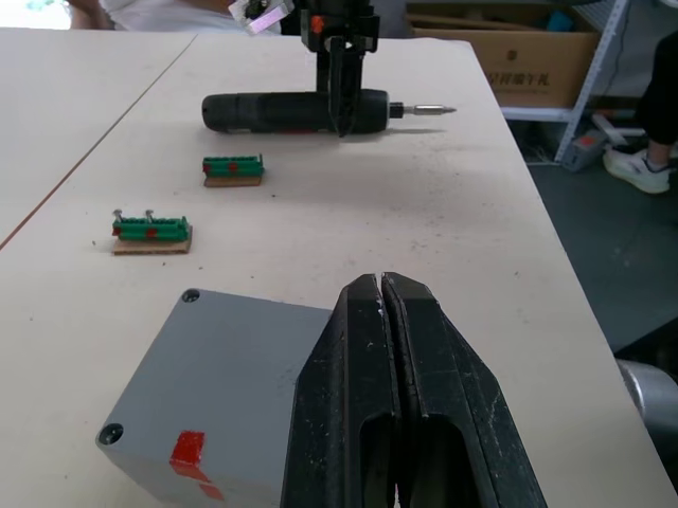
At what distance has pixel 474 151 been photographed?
0.379m

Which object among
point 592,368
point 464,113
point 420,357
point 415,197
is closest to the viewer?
point 420,357

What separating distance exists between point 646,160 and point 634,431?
158.7 centimetres

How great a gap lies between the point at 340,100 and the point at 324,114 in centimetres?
2.8

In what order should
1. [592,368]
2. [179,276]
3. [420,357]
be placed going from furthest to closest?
1. [179,276]
2. [592,368]
3. [420,357]

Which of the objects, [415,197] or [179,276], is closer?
[179,276]

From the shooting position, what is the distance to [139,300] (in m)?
0.257

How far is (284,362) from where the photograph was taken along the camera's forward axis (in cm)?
16.4

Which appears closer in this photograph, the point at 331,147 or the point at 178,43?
the point at 331,147

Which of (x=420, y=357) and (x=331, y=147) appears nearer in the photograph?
(x=420, y=357)

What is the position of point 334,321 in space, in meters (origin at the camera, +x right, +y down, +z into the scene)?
(-0.001, 0.013, 0.076)

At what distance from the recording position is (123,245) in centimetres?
28.8

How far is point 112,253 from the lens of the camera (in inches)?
11.27

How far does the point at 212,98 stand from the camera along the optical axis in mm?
392

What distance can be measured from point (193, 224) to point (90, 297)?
0.276ft

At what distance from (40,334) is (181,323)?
0.122 m

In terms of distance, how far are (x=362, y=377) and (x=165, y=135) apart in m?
0.400

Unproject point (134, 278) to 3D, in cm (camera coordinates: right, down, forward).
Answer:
(-13.2, 1.8, 26.9)

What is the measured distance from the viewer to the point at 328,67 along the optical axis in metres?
0.365

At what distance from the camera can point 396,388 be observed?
0.063 m

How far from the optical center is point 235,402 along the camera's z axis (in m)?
0.151

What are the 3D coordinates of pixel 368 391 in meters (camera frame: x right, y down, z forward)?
(0.004, 0.020, 0.061)

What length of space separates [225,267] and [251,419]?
0.480 feet
